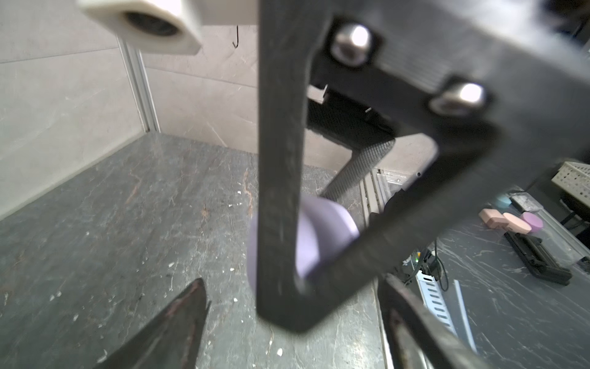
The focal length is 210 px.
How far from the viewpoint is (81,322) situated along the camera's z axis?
28.6cm

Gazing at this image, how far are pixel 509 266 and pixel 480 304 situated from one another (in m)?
0.15

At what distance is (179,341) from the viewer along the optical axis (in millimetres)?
68

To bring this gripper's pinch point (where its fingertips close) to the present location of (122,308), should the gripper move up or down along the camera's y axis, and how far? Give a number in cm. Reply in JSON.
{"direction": "down", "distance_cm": 13.4}

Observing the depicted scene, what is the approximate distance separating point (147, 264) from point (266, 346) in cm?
23.9

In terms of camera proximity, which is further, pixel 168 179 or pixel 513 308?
pixel 168 179

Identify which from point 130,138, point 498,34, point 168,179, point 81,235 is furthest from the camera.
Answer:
point 130,138

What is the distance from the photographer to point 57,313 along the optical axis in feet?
0.95

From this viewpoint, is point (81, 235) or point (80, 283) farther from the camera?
point (81, 235)

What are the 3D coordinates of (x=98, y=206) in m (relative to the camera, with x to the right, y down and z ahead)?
(-0.415, 0.063, 0.434)

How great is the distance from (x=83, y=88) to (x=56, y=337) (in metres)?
0.51

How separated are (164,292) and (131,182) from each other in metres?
0.30

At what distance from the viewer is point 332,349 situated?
301 millimetres

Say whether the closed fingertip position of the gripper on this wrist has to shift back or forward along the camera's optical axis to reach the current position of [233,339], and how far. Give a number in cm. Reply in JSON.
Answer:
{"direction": "forward", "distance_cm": 20.0}

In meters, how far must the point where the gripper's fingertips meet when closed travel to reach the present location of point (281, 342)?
0.27

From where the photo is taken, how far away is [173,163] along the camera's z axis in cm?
57.9

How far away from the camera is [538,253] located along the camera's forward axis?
0.46 m

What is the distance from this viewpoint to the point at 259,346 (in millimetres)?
292

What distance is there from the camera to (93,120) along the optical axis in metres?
0.55

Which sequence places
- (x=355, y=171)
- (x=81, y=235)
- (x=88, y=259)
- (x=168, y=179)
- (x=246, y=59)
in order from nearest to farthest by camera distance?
(x=355, y=171) < (x=88, y=259) < (x=81, y=235) < (x=168, y=179) < (x=246, y=59)

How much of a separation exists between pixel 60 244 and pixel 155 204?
0.15m

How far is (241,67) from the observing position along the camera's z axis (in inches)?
23.48

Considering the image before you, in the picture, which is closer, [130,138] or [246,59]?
[246,59]

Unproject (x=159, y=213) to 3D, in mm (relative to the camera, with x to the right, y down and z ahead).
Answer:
(-292, 79, 443)

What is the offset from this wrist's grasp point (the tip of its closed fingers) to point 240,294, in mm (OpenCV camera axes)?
(-89, 134, 247)

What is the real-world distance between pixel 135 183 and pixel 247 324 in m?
0.42

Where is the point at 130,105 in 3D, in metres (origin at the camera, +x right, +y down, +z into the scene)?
(-0.517, -0.203, 0.648)
